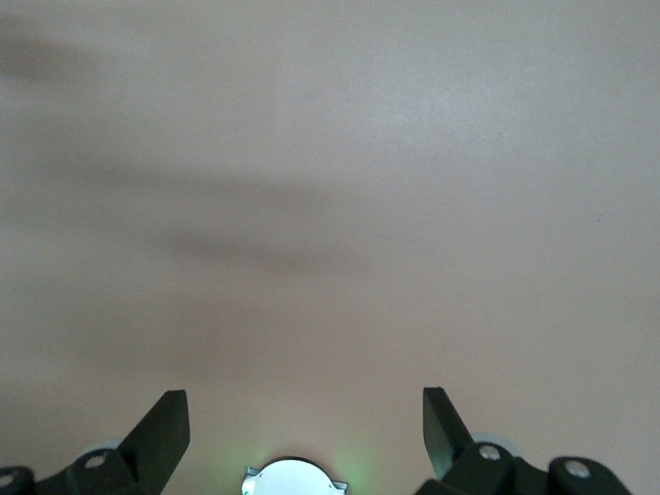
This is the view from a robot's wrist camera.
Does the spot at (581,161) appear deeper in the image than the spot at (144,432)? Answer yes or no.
Yes.
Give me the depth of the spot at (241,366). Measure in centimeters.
Approximately 66.6 cm.
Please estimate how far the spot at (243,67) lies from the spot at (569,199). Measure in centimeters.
Approximately 48.6 cm.
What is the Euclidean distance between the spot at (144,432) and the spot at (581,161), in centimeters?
Approximately 60.3 cm.
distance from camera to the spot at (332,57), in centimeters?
Approximately 52.7 cm.
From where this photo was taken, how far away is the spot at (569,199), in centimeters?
Approximately 55.4 cm.
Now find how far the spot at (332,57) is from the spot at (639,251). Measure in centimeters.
Approximately 51.1 cm.
